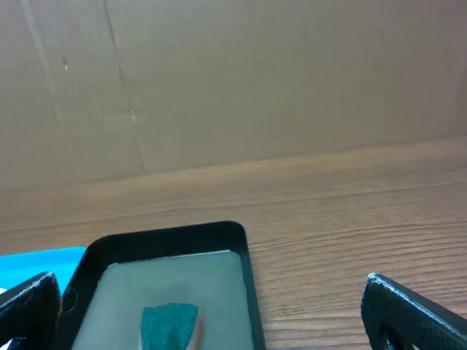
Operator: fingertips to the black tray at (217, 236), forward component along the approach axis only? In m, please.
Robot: about 0.242 metres
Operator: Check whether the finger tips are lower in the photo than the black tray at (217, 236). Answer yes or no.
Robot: yes
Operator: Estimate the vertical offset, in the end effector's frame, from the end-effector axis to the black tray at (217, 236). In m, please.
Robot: down by 0.155 metres
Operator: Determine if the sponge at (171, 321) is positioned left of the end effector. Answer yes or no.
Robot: yes
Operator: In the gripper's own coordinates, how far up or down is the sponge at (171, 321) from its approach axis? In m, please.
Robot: down by 0.155 metres
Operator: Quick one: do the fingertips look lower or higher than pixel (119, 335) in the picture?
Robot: higher
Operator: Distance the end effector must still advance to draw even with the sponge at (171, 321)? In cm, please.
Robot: about 12.0 centimetres
